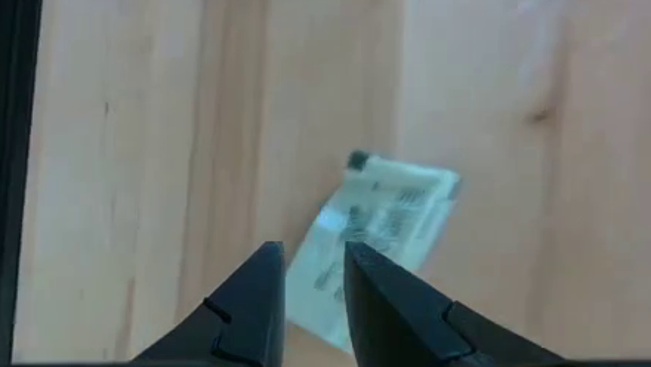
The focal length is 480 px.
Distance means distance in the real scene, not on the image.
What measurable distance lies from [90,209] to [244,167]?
6.3 centimetres

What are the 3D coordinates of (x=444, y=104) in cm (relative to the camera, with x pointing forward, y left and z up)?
(15.0, -3.5, 2.4)

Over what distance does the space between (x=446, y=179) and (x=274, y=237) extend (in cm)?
5.6

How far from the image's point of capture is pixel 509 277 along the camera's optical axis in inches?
5.63

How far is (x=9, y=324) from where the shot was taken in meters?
0.176

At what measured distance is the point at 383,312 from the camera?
0.269 ft

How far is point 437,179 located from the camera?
0.146 metres

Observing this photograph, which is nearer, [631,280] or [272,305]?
[272,305]

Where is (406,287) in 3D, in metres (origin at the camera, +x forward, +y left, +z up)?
(0.083, -0.013, -0.018)

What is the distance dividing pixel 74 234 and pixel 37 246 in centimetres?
1.8

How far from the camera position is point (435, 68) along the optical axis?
5.94 inches

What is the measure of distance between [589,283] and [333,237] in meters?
0.071

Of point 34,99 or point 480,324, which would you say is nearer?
point 480,324

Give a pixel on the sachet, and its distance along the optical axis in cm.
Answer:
(326, 277), 14.7 cm

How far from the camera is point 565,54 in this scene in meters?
0.144

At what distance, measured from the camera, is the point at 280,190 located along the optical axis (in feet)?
0.518

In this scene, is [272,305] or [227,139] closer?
[272,305]

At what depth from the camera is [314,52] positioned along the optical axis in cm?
15.9
